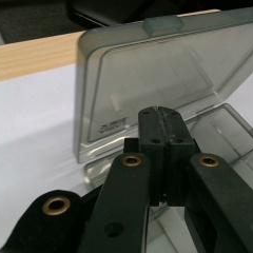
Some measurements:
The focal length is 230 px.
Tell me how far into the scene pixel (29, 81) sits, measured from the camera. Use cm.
30.3
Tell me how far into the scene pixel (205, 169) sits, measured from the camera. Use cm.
6.8
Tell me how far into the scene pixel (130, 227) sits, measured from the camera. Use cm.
5.0
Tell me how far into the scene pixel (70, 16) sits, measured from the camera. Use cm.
87.1
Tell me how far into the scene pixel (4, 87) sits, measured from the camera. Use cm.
29.2
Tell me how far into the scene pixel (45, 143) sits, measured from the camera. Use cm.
25.5
